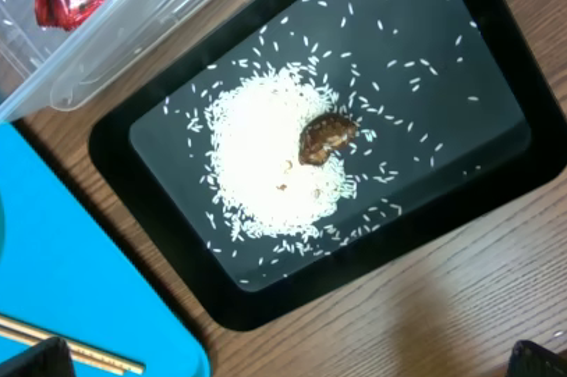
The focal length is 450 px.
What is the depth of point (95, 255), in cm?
38.5
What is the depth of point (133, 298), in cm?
39.4
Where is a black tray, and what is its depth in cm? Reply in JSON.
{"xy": [506, 150], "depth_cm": 30.5}
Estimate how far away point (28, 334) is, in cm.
42.3
